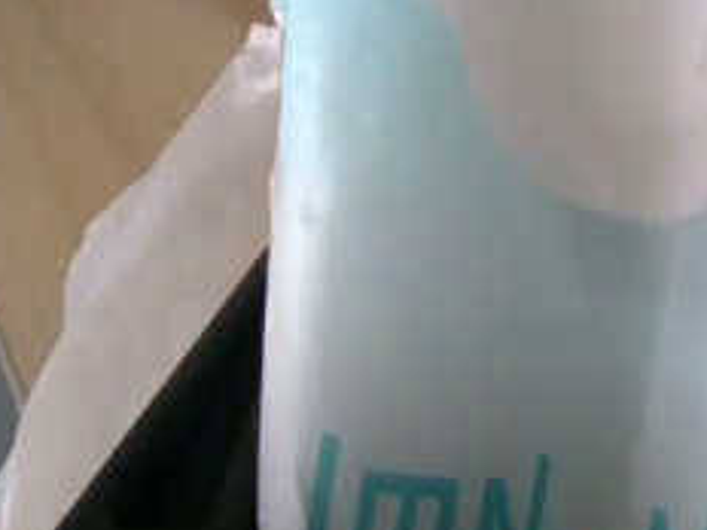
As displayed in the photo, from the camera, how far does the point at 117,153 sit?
2.021 ft

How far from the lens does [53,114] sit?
678 mm

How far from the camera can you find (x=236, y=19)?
0.719 m

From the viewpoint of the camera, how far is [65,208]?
585 millimetres

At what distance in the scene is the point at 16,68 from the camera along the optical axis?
0.745 meters
